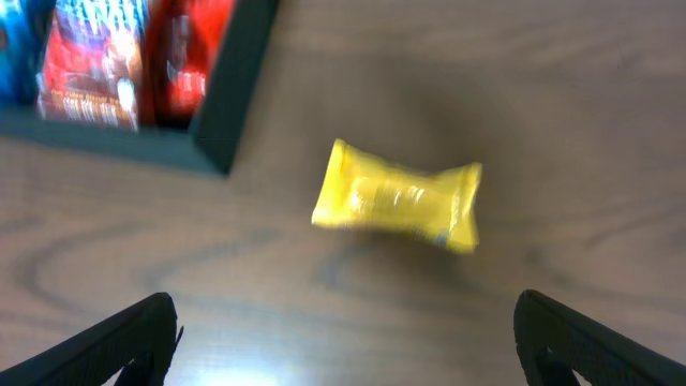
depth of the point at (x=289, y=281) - 27.6 cm
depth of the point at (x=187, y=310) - 26.8 cm
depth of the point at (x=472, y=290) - 27.7 cm
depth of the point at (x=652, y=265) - 28.5 cm
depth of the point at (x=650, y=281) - 28.2 cm
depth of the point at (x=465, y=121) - 31.8 cm
